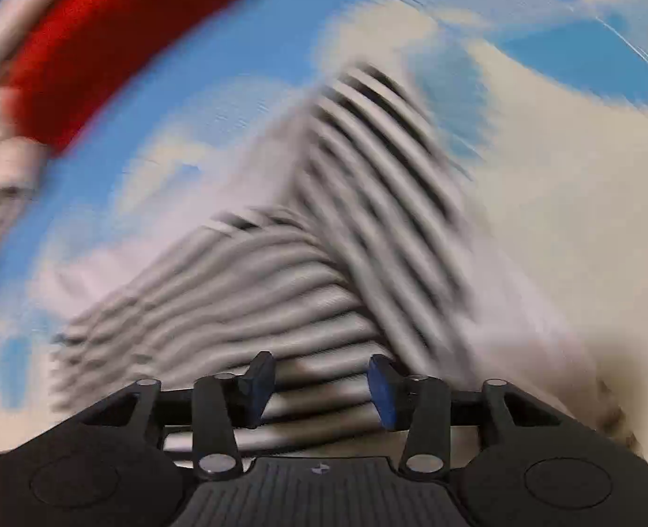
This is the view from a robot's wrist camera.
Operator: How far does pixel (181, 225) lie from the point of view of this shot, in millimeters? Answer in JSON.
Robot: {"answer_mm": 295}
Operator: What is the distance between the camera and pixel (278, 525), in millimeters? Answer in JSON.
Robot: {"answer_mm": 41}
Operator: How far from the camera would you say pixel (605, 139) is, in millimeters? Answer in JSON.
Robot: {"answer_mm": 167}
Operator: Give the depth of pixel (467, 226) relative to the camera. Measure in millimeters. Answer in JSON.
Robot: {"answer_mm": 183}
